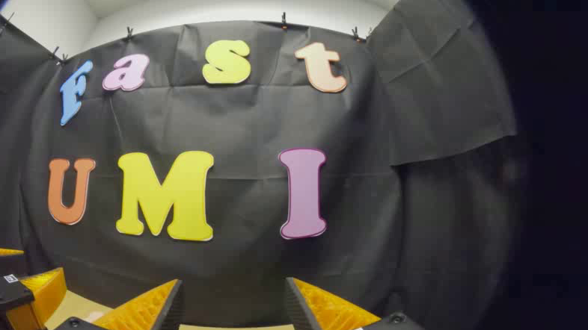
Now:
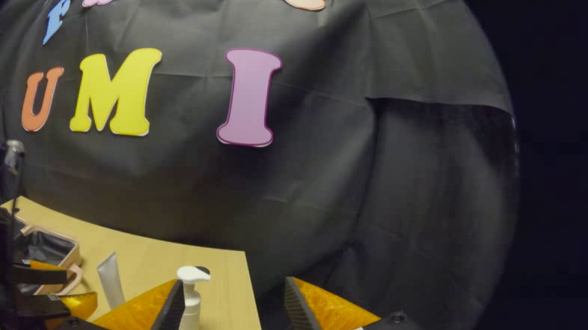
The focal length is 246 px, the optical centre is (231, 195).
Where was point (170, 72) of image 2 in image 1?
[224, 176]
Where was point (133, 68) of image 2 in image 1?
[185, 173]
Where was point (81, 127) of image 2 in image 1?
[131, 230]
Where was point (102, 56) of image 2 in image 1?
[144, 155]
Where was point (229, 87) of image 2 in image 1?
[286, 189]
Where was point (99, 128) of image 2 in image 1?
[154, 232]
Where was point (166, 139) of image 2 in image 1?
[231, 241]
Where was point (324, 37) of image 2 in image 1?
[352, 119]
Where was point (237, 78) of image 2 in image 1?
[292, 179]
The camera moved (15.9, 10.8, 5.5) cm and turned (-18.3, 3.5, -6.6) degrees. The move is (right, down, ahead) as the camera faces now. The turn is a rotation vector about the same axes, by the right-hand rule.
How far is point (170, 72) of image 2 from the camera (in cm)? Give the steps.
Match in image 1: (224, 176)
Lens distortion: too large to triangulate
Estimated depth ≈ 65.7 cm
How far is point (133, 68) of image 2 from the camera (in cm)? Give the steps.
Match in image 1: (185, 173)
Lens distortion: too large to triangulate
Estimated depth ≈ 64.9 cm
